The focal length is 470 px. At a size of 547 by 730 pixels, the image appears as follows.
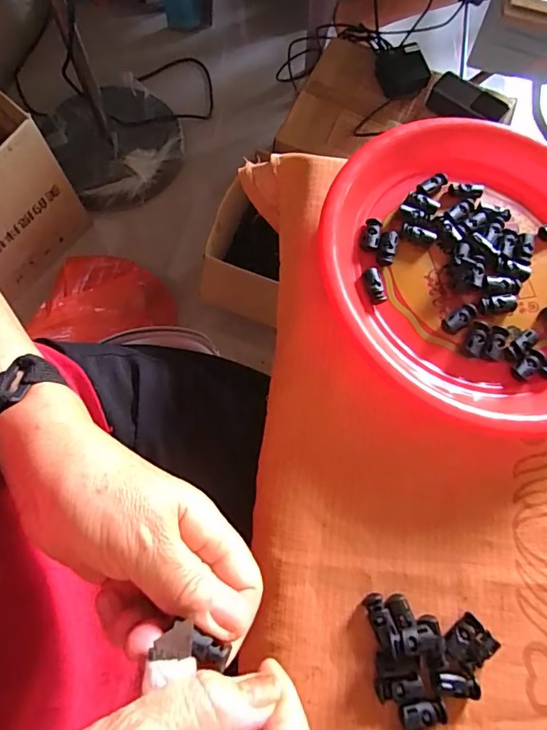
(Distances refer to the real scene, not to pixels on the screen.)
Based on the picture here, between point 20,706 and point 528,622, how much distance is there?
0.995 feet

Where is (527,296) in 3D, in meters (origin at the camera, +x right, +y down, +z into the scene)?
(0.200, -0.059, 0.378)

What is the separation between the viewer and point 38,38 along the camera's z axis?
0.932 metres

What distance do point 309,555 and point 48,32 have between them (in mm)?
1173

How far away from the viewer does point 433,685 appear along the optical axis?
330 mm

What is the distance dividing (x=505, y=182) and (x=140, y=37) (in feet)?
3.445

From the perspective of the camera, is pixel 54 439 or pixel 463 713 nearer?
pixel 54 439

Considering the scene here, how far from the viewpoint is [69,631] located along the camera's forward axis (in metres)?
0.298

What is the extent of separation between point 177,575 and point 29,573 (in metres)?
0.106

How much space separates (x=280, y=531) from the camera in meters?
0.345

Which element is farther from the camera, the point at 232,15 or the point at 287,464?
the point at 232,15

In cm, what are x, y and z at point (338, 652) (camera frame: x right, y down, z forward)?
(3.9, 17.2, 33.3)

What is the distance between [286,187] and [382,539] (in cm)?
29.3

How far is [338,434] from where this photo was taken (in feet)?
1.165

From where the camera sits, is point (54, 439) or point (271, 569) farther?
point (271, 569)

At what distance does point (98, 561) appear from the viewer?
22.4cm

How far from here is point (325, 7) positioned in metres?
0.968

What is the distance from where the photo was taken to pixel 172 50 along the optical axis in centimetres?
101.7

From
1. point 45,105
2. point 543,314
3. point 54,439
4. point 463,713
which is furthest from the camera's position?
point 45,105

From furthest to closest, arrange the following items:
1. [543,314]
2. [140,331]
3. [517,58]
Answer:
[517,58]
[140,331]
[543,314]

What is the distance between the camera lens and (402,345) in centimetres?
36.1

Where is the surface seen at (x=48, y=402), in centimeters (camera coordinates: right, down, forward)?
(-11.6, 1.6, 24.6)

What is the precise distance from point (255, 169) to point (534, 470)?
1.181 feet
